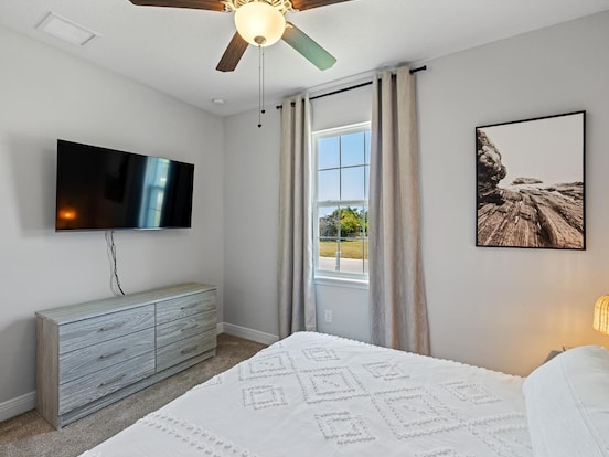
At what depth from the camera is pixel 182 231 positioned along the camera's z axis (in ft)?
11.3

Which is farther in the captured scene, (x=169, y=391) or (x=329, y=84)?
(x=329, y=84)

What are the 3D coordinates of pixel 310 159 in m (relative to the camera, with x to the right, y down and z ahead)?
(0.06, -0.72, 3.23)

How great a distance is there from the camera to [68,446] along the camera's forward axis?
6.19 ft

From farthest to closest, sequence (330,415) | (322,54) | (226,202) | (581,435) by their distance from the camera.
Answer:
(226,202) > (322,54) > (330,415) > (581,435)

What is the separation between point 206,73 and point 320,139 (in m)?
1.27

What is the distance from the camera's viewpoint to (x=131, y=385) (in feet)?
8.07

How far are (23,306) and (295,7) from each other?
272 centimetres

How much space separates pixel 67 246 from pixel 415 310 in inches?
116

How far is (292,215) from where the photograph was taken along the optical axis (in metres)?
3.30

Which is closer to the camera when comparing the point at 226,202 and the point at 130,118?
the point at 130,118

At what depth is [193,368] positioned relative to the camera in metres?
2.94

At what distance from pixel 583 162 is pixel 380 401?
2.09 m

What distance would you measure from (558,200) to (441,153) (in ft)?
2.84

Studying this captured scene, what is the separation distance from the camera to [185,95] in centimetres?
329

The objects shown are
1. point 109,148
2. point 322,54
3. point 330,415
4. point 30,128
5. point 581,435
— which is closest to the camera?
point 581,435

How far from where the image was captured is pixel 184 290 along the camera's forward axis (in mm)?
2985

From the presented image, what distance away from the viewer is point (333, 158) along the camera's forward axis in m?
3.27

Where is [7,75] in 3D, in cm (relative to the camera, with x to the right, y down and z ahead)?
(-213, -109, 218)

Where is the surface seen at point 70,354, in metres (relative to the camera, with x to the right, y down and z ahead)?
(-1.60, 0.86, 2.07)

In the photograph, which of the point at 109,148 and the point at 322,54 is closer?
the point at 322,54

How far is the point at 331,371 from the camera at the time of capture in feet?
4.99

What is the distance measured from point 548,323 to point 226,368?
8.83 ft
